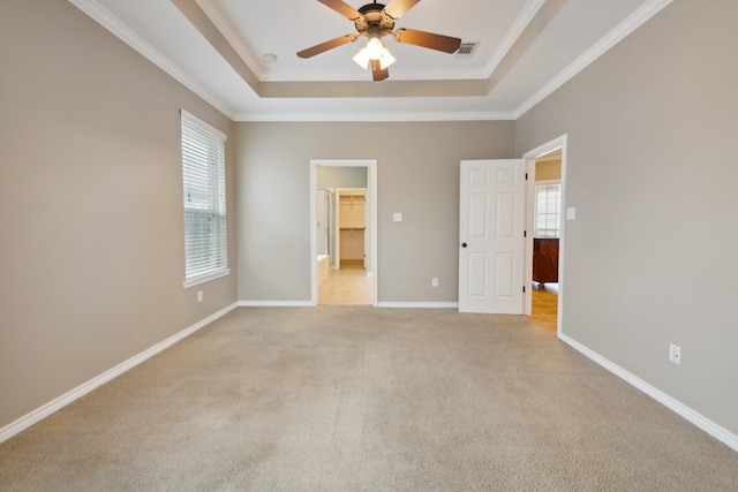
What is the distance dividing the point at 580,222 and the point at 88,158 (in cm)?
399

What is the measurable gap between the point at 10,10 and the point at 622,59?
3.92 m

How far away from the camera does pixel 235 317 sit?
3848mm

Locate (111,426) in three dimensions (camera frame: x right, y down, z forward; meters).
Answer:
(-1.48, 1.04, 1.76)

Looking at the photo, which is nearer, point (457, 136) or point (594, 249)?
point (594, 249)

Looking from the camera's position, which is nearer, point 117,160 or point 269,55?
point 117,160

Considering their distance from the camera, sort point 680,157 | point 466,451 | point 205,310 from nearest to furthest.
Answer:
point 466,451 < point 680,157 < point 205,310

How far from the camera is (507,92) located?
3.46m

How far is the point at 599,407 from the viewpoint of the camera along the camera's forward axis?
1962mm

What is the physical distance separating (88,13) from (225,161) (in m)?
1.98

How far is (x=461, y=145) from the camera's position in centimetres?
418

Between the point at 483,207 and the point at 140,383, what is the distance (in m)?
3.89

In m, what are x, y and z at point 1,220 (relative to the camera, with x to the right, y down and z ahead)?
(-1.94, -0.13, 1.62)

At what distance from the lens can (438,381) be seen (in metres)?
2.29

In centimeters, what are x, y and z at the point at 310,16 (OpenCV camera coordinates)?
(-49, -192, 257)

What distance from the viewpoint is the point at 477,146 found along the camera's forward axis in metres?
4.18

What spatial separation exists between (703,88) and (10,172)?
391 cm

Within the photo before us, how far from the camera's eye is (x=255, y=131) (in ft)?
13.8

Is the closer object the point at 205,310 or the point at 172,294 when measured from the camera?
the point at 172,294

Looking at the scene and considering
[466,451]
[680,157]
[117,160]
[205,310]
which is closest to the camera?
[466,451]

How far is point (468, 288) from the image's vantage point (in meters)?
4.07

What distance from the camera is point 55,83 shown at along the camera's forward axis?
6.20ft

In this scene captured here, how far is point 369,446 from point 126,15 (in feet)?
10.7
